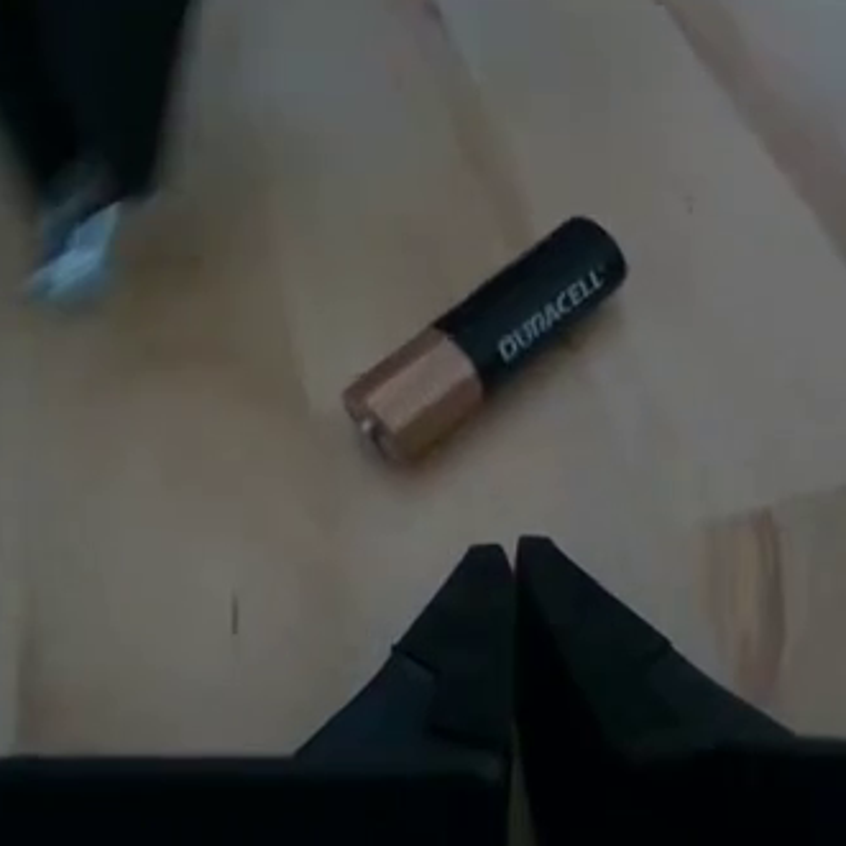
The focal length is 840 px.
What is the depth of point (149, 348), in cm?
14.4
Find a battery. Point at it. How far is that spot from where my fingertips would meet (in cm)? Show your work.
Where the fingertips would meet: at (495, 575), depth ≈ 10.9 cm
Battery: at (420, 392), depth ≈ 11.9 cm
Ahead = object depth - fingertip depth = 11.9 - 10.9 = 1.0 cm
Right of the fingertips ≈ -1.0 cm
Down from the fingertips ≈ -2.4 cm
Distance = √(ahead² + right² + down²) = √(1.0² + (-1.0)² + (-2.4)²) = 2.8 cm
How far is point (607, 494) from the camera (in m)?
0.120
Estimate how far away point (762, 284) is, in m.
0.137
